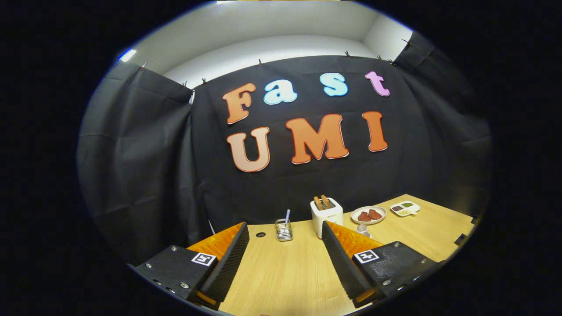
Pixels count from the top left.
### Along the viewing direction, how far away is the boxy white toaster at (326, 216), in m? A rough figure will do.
0.50 meters.

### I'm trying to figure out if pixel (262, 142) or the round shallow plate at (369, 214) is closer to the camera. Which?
The round shallow plate at (369, 214).

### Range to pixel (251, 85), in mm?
850 millimeters.

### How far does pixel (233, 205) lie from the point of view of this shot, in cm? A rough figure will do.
86 centimeters.

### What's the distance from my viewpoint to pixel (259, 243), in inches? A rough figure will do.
23 inches.

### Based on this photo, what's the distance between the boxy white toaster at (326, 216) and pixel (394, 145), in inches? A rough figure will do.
29 inches.

